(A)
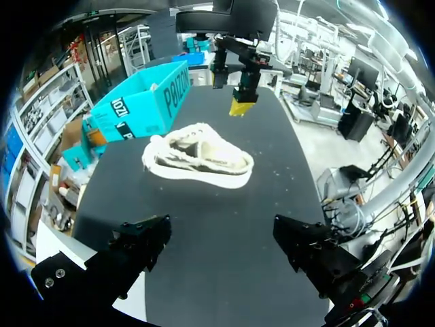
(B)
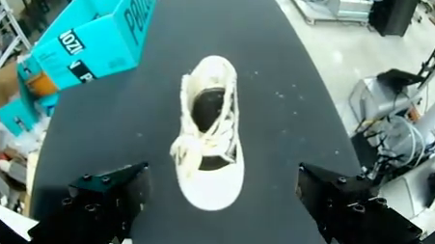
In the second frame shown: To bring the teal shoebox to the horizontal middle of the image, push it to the right.
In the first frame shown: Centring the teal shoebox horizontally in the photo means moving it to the right.
